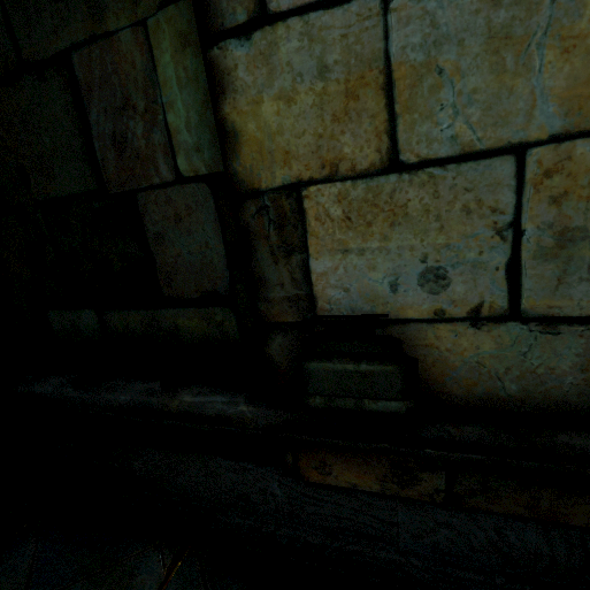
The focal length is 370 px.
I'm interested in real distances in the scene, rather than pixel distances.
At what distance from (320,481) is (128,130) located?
144cm

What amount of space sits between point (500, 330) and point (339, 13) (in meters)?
0.82

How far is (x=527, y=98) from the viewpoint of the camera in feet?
2.55

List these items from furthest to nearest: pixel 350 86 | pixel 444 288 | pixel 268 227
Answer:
pixel 268 227 > pixel 444 288 > pixel 350 86

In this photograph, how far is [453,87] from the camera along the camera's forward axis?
31.8 inches

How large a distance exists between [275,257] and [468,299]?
51 centimetres

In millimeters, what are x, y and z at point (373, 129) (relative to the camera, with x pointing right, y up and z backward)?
(180, 385, -878)

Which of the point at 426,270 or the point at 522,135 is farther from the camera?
the point at 426,270

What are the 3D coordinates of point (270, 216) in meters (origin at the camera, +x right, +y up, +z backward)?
(-0.07, 0.22, -1.02)

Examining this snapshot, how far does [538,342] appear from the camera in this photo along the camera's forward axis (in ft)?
3.01

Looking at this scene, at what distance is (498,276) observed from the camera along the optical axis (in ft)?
2.95

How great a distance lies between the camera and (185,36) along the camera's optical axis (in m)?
1.16

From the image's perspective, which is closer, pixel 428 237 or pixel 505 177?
pixel 505 177

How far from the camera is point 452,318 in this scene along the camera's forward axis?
96 centimetres

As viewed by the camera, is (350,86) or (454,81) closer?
(454,81)

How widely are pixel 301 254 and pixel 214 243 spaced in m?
0.47

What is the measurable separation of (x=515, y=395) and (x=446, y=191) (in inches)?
21.6

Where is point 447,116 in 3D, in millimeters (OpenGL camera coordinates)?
(329, 386, -827)

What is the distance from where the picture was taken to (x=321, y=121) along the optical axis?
35.7 inches

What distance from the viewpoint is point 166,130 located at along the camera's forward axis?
128cm

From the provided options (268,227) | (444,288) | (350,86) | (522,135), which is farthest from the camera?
(268,227)

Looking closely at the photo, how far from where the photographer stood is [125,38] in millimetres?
1223

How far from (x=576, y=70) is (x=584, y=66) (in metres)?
0.01
